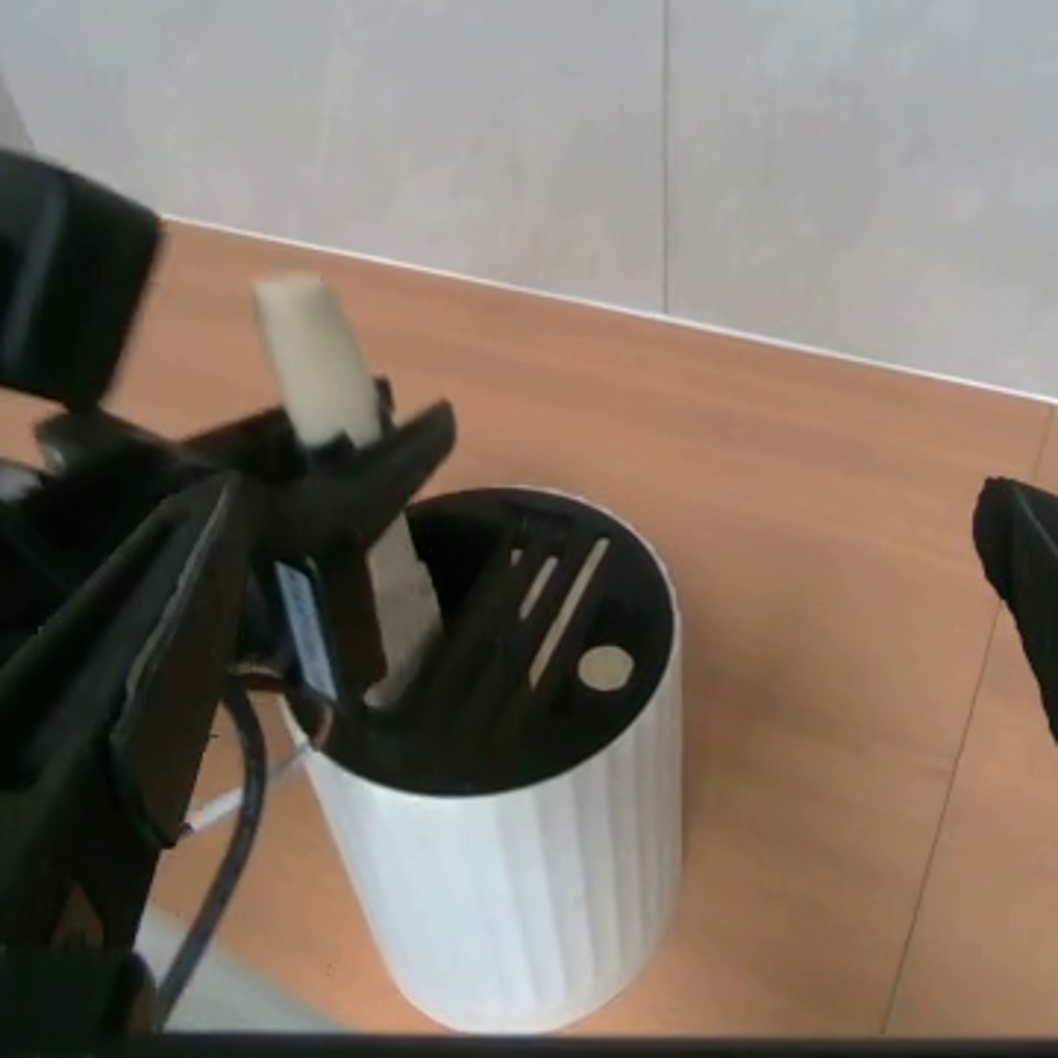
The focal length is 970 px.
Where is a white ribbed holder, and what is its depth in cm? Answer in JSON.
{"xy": [512, 883], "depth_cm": 33.8}
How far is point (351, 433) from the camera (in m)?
0.292
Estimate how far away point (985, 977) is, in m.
0.424
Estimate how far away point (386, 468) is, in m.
0.289
